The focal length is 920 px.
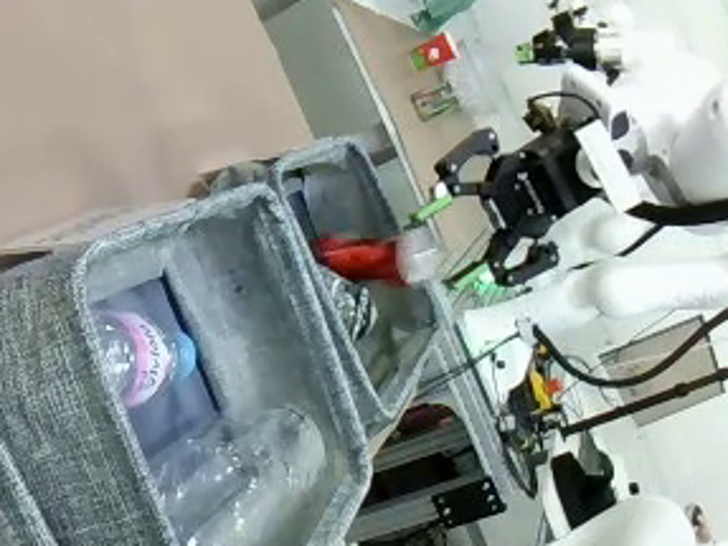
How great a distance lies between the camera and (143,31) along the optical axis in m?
0.803

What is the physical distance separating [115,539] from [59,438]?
0.049 meters

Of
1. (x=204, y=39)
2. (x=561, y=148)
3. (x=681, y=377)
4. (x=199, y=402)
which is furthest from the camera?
(x=681, y=377)

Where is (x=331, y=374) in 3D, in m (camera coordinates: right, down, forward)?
(-0.022, 0.070, 0.639)

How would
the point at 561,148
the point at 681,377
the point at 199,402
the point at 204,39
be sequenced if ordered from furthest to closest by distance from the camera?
the point at 681,377 > the point at 204,39 > the point at 561,148 > the point at 199,402

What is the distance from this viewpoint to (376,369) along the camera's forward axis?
84.0cm

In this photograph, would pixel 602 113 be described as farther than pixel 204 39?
No

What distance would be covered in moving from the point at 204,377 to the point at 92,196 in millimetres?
148

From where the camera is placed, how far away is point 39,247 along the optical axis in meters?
0.526

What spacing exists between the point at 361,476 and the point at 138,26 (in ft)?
1.486

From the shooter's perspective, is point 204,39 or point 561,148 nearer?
point 561,148

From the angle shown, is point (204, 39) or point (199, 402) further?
point (204, 39)

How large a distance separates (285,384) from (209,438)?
0.075 meters

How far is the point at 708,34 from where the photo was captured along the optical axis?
9.143 feet

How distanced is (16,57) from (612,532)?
68.1 cm

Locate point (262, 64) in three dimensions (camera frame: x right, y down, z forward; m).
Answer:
(-0.117, -0.253, 1.093)

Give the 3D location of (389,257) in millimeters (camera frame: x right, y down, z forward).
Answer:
(24, -14, 846)

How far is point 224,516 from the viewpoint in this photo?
0.543 meters

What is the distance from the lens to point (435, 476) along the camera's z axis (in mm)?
2197

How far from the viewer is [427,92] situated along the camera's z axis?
7.220ft

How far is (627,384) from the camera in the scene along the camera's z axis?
2076 millimetres

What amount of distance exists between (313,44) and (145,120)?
0.931 metres

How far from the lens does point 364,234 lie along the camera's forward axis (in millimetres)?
959
